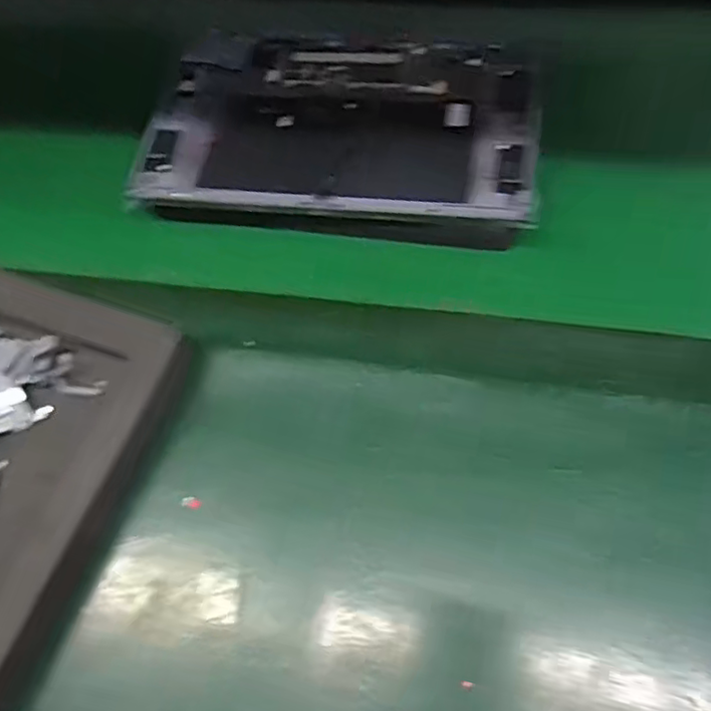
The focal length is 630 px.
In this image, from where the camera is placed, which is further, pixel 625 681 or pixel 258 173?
pixel 258 173

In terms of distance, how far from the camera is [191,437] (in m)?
0.354

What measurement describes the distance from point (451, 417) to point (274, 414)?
0.322 ft

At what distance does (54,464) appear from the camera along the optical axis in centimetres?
33.8

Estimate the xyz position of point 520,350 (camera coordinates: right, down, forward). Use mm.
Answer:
(93, -3, 357)

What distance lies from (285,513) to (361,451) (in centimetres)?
5.1

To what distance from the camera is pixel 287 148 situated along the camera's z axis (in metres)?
0.429

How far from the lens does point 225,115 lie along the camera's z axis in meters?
0.443

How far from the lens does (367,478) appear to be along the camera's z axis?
0.339 metres

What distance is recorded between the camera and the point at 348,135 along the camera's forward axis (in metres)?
0.429

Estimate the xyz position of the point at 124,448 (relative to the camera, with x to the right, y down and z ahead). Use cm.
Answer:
(-12.1, 4.8, 32.9)

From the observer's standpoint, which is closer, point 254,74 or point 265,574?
point 265,574

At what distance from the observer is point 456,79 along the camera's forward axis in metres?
0.439

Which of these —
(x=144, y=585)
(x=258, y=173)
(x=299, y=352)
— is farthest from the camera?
(x=258, y=173)

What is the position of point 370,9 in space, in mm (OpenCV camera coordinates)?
(15, -352, 642)

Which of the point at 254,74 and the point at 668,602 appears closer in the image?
the point at 668,602

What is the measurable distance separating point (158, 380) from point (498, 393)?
0.187m

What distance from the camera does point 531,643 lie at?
303 mm

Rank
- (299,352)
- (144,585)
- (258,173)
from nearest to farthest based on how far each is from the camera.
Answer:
(144,585)
(299,352)
(258,173)

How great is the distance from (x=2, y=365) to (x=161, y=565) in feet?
0.496

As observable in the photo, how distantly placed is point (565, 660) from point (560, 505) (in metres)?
0.072

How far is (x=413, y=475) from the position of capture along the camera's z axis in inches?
13.41

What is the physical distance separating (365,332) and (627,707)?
0.224 metres
